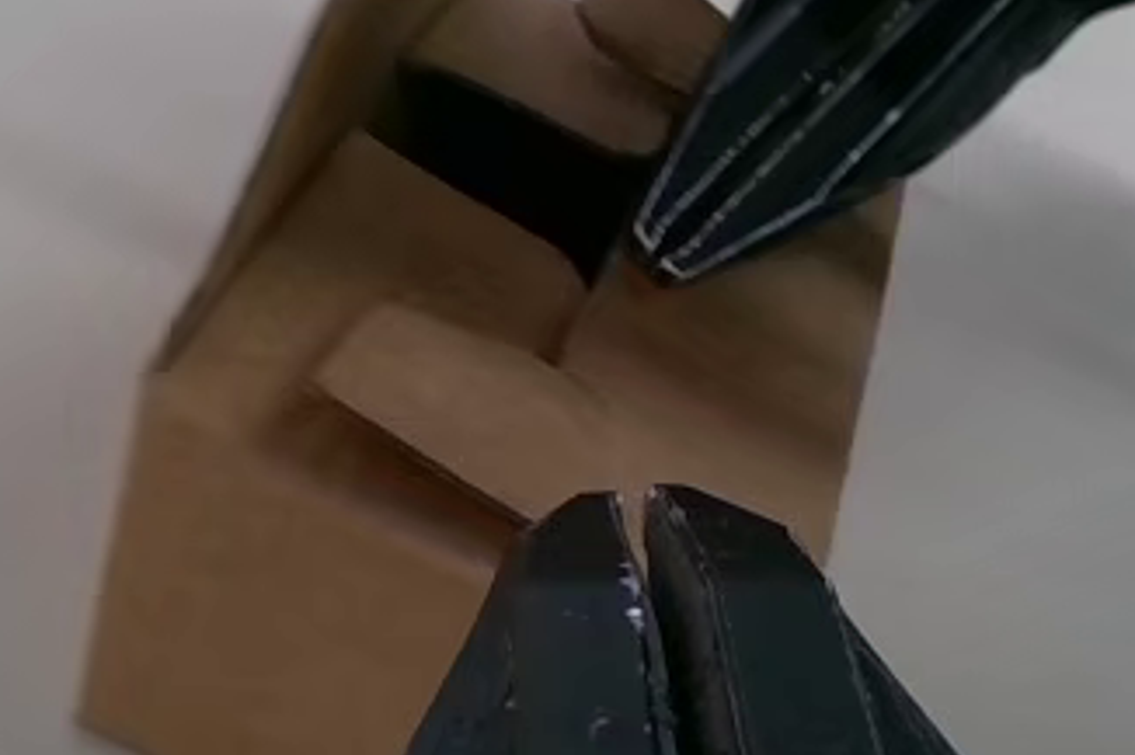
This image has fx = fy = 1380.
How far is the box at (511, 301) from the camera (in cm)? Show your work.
Real span ≈ 6.8 cm
Edge pixels: (250, 176), (843, 460)
Span in the image = √((843 − 250)² + (460 − 176)²) = 657 px
Distance from the camera = focal length × real span / span in the image = 1380 × 6.8 / 657 = 14.3 cm
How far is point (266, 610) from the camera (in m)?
0.140
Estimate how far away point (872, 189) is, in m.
0.144
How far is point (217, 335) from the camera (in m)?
0.134
